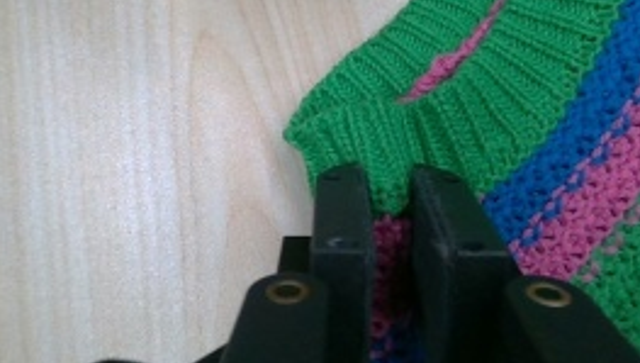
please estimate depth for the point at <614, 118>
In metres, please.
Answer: Roughly 0.086m.
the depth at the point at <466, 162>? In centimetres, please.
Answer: I'd say 9.1cm.
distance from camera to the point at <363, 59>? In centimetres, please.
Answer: Roughly 10.9cm.
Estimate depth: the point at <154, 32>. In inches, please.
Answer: It's roughly 5.2in from the lens.
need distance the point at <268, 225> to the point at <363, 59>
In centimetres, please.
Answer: I'd say 4.2cm.
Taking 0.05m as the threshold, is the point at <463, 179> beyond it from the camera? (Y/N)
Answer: Y.
